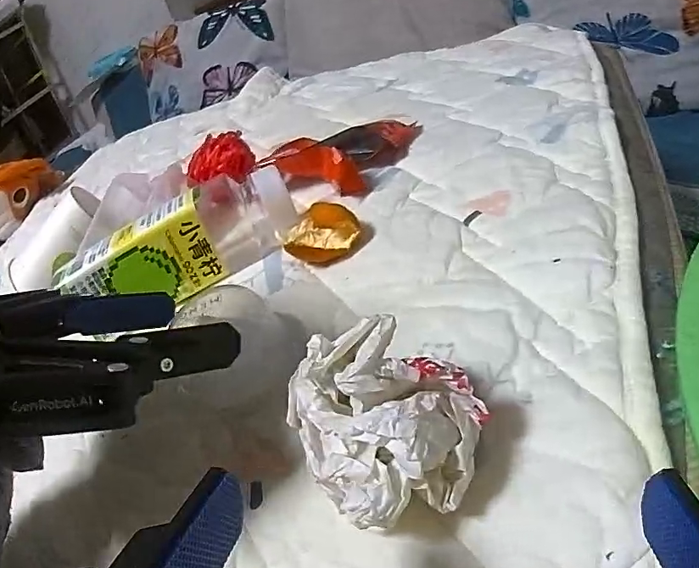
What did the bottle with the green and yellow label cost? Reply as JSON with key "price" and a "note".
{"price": null, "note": "The photo doesn't show what it cost, so I can't tell."}

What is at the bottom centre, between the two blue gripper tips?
A crumpled white paper ball with some red on it

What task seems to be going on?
A gripper seems to be picking up or sorting scattered litter on a quilted surface.

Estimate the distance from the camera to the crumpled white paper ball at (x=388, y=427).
roughly 5.7 inches

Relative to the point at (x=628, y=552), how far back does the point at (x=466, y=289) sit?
roughly 4.4 inches

